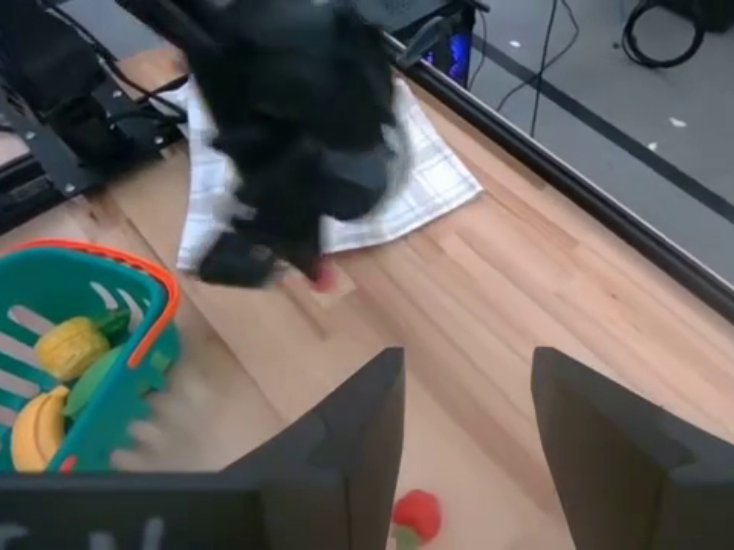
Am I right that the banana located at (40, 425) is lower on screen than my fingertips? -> Yes.
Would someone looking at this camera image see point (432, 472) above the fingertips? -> No.
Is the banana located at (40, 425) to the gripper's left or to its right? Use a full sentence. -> From the hand's current position, the banana located at (40, 425) is to the left.
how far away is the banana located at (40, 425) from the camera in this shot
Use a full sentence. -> The distance between the lens and the banana located at (40, 425) is 15.8 inches.
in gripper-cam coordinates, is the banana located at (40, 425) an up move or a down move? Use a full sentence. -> In this camera frame, the fingers aim at the banana located at (40, 425) once they move down.
